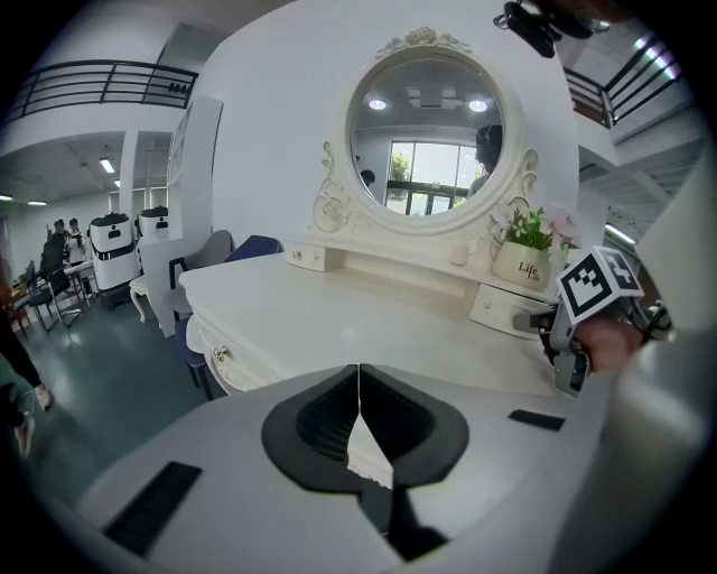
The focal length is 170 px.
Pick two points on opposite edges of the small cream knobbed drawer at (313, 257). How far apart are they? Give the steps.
Physical size ≈ 18.6 cm
Edge pixels: (284, 253), (342, 262)
Apparent size = sqrt((342 - 284)^2 + (262 - 253)^2) = 59 px
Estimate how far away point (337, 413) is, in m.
0.080
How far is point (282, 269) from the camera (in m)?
0.471
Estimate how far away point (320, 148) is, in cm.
51.3
